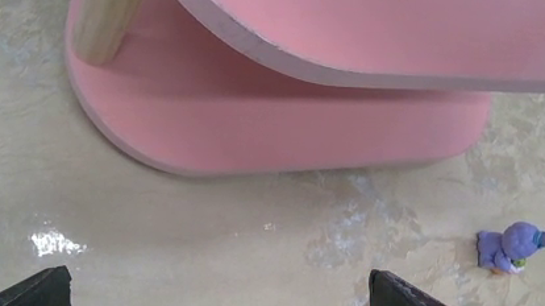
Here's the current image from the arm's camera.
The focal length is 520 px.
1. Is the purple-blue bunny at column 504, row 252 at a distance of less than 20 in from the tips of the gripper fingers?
yes
